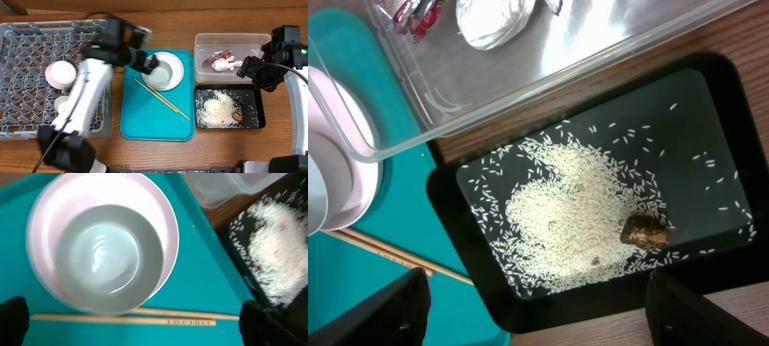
Figure out the distance from the fingertips to the bowl at (x=104, y=256). Use centimeters. Digits only.
Answer:
19.4
